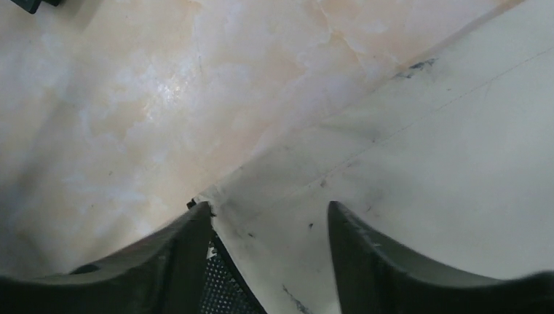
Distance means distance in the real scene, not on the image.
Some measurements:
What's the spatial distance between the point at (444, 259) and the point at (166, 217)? 14.2 centimetres.
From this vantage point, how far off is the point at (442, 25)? 14.6 centimetres.
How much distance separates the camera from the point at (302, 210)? 15.4 centimetres.
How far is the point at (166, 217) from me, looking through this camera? 17.0 centimetres.
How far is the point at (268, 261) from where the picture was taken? 15.5 centimetres.
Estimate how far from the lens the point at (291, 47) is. 15.6 centimetres.
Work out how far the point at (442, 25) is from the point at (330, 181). 9.0 centimetres.
